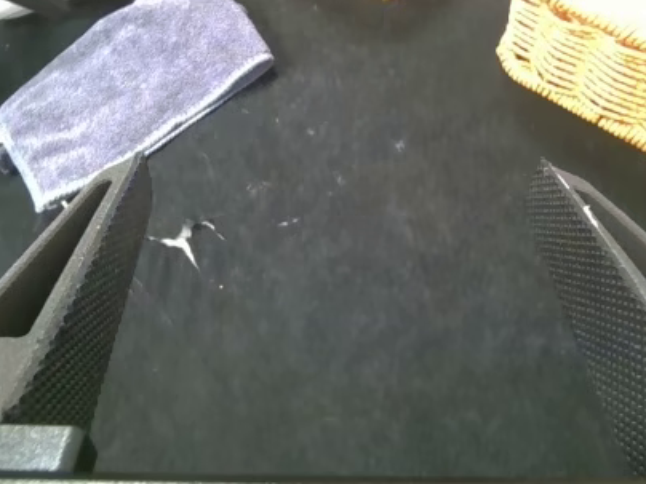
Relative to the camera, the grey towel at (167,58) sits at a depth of 32.5 cm.
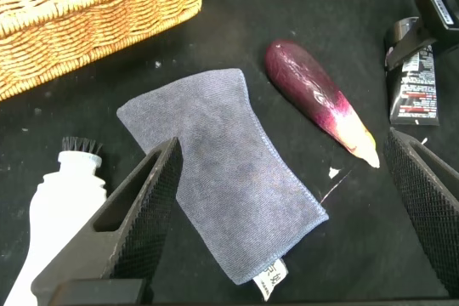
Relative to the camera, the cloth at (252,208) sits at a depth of 22.3 cm.
